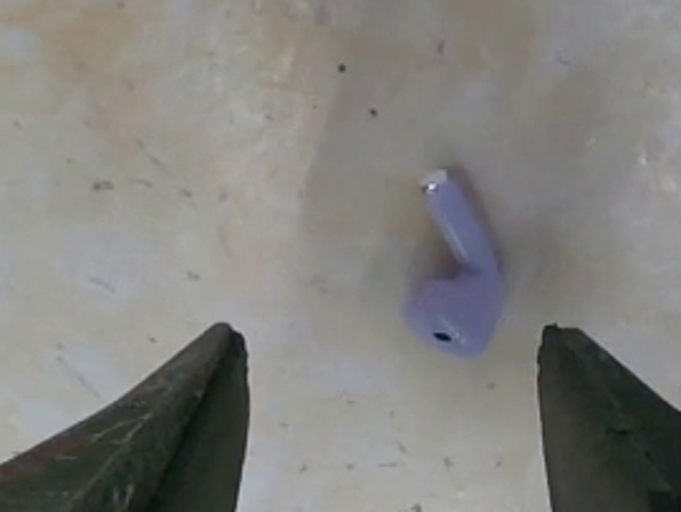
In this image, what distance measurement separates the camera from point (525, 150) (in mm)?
163

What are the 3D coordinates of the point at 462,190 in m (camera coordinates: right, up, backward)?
(0.021, 0.011, -0.168)

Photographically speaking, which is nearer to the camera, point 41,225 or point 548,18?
point 548,18

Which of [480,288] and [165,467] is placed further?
[480,288]

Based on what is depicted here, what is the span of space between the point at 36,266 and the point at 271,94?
0.186 ft

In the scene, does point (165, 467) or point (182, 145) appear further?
point (182, 145)

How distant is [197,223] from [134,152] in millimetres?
16

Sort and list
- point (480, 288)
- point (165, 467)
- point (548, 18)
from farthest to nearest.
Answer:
point (480, 288) → point (548, 18) → point (165, 467)

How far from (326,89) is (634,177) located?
0.05 meters

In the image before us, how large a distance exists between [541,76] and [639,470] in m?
0.09

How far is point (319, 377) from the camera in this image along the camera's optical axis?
7.39 inches

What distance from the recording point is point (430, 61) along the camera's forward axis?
0.16m

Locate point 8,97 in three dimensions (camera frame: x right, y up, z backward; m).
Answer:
(-0.057, 0.027, -0.173)

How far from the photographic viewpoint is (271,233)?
177 millimetres

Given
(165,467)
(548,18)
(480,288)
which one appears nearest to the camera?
(165,467)

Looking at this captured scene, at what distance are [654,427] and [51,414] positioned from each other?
0.14 metres

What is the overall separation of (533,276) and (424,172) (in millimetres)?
27

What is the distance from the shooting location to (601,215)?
16.6 cm

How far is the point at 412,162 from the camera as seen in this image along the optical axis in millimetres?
167

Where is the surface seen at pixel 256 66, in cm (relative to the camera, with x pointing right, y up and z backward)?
(-1.4, 3.1, -16.4)

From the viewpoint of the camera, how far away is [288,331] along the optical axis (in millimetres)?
185

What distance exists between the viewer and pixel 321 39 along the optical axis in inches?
6.33

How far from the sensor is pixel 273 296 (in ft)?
0.60
